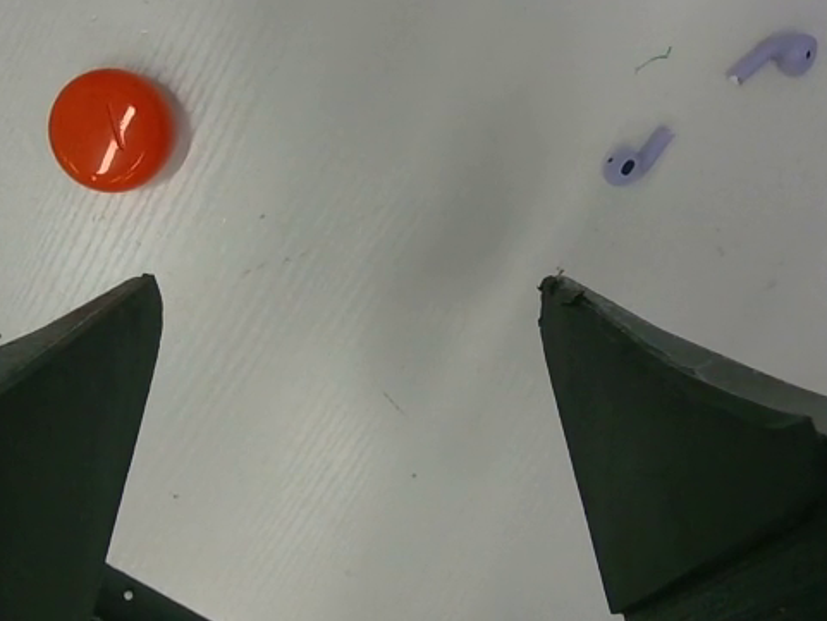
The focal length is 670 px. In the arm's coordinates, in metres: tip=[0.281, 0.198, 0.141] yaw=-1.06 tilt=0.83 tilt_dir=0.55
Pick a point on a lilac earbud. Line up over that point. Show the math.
Lilac earbud: pixel (791, 52)
Where the gripper would land: (363, 234)
Error right in the picture ≈ 0.167 m
Error up in the picture ≈ 0.073 m
Picture right, in the arm's axes = (cos(yaw), sin(yaw)) = (cos(-1.06), sin(-1.06)) = (0.489, -0.872)
Picture up, in the arm's axes = (-sin(yaw), cos(yaw)) = (0.872, 0.489)
Move = error right × picture right + error up × picture up = 0.167 × (0.489, -0.872) + 0.073 × (0.872, 0.489) = (0.145, -0.110) m
Goal = tip + move = (0.281, 0.198) + (0.145, -0.110) = (0.426, 0.088) m
Distance to move = √(0.145² + (-0.110)²) = 0.182 m
Lined up to begin with (within 0.02 m)? 0.182 ≥ 0.02, so no
